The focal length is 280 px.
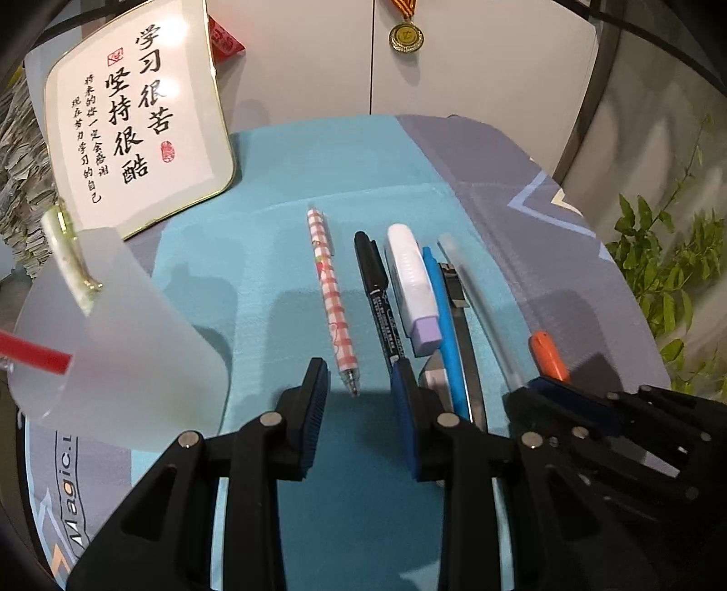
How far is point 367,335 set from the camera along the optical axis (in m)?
0.15

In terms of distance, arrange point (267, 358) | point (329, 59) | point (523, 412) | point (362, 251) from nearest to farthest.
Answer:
point (523, 412) → point (267, 358) → point (362, 251) → point (329, 59)

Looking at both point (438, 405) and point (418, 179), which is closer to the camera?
point (438, 405)

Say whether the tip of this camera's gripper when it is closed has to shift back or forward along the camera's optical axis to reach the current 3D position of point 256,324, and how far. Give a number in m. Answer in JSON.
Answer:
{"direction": "forward", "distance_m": 0.021}

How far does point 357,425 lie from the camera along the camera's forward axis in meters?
0.12

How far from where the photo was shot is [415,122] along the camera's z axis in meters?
0.31

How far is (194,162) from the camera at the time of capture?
0.624ft

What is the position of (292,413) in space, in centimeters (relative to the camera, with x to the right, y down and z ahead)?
(-2.4, 3.8, 8.3)

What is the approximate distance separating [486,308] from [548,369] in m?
0.05

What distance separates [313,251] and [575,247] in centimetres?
22.4

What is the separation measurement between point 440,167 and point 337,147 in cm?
10.7

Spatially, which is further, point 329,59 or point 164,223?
point 329,59

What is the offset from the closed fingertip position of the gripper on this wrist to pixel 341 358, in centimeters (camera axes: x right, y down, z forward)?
(-1.2, -0.4, 0.6)

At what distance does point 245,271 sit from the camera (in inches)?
6.74

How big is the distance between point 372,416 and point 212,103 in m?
0.27

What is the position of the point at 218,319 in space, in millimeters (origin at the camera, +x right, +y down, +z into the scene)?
(-89, 14, 152)

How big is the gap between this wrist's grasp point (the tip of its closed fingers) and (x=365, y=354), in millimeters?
14

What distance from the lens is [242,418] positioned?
122 millimetres

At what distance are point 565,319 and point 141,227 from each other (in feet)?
1.17

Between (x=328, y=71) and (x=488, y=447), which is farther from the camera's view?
(x=328, y=71)

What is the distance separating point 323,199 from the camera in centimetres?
21.0

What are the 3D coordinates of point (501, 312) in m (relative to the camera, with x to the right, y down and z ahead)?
(0.085, 0.010, 0.159)

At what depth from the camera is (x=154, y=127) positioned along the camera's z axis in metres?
0.16

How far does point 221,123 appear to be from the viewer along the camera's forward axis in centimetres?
18.5

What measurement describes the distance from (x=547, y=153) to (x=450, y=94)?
0.34 meters

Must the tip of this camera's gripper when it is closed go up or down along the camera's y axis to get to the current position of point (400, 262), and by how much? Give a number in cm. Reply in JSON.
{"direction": "up", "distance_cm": 5.3}

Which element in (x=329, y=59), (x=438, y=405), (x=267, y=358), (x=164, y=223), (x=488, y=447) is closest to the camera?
(x=488, y=447)
